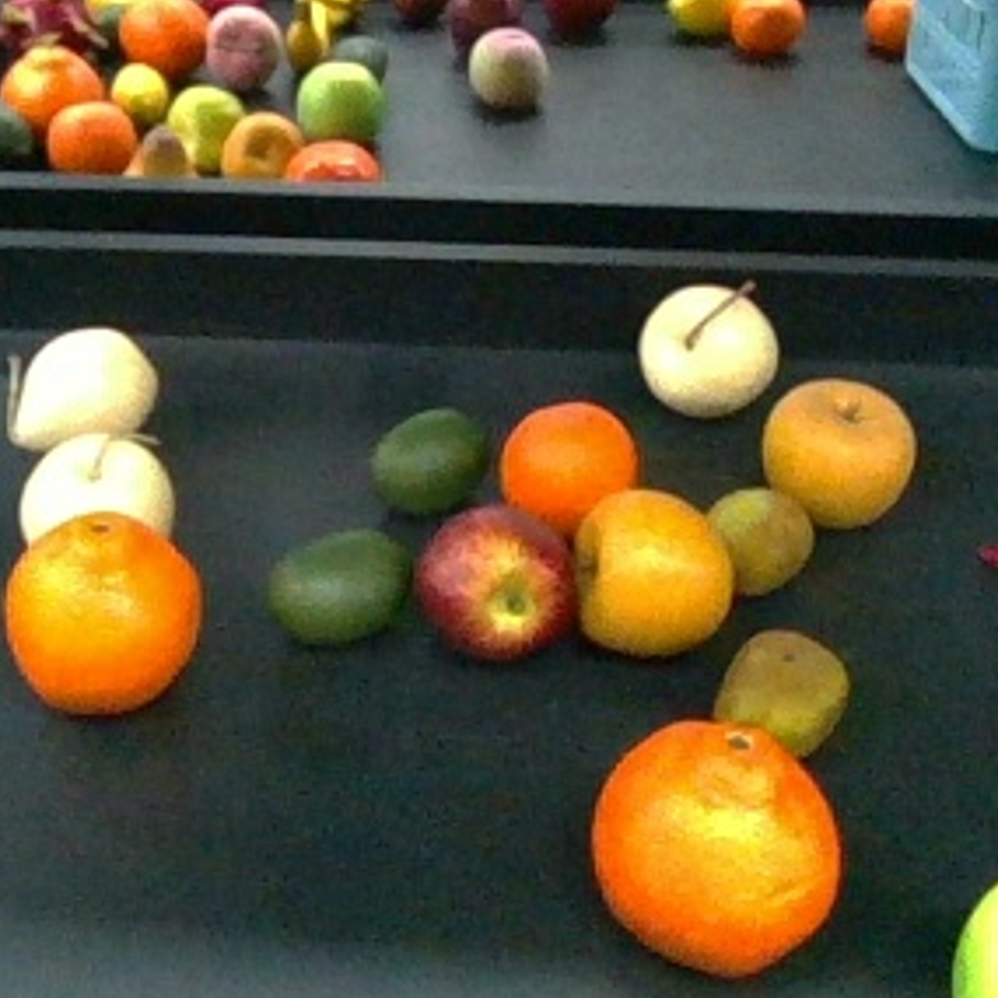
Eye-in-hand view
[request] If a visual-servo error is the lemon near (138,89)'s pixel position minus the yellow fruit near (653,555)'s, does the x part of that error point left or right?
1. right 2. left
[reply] 2.
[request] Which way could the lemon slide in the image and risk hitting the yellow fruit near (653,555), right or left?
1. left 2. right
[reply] 2.
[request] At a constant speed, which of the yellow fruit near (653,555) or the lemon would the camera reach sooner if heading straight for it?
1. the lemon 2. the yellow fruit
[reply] 2.
